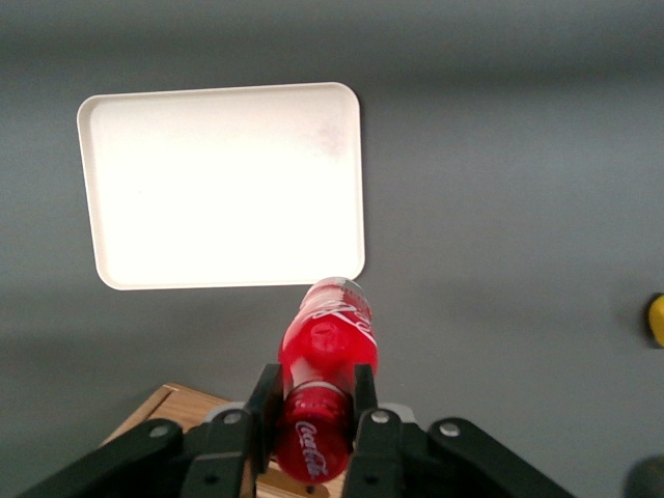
Is the coke bottle @ [326, 358] nearer to the camera than the spot at pixel [236, 446], or the other way round?
spot at pixel [236, 446]
What is the depth value of the spot at pixel [378, 106]? I need it in mm. Number only.
529
Depth estimate for the spot at pixel [339, 104], please. I need it in mm. Number only.
528
For the spot at pixel [409, 367] and the spot at pixel [416, 461], which is farther from the camera?
spot at pixel [409, 367]
